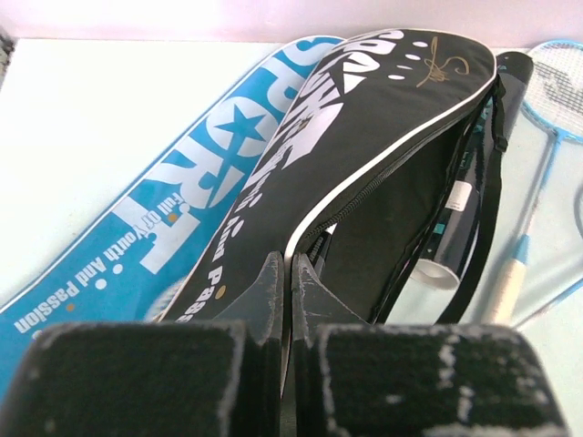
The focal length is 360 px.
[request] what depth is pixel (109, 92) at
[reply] 52.7 centimeters
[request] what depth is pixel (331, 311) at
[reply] 8.8 centimeters
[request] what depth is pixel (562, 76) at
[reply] 61.6 centimeters
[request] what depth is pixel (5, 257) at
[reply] 41.7 centimeters
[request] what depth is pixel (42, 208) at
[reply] 44.5 centimeters
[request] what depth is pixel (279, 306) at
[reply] 9.2 centimeters
